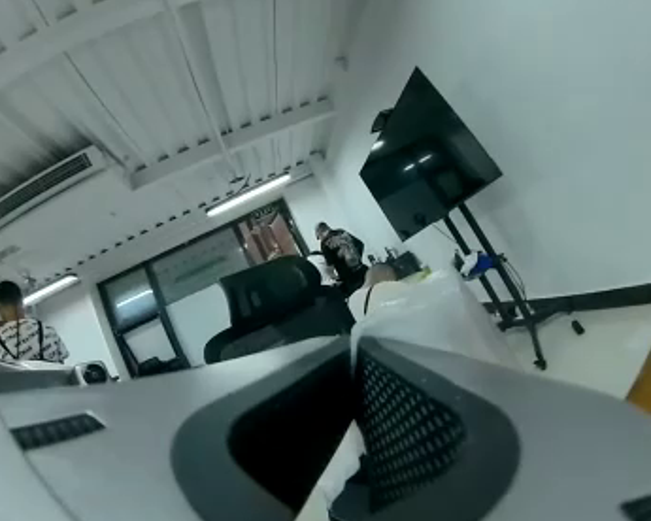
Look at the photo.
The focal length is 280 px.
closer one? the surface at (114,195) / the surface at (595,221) The surface at (595,221).
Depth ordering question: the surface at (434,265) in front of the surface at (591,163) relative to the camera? No.
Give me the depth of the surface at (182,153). Approx. 2.62m.
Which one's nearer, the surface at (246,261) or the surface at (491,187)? The surface at (491,187).
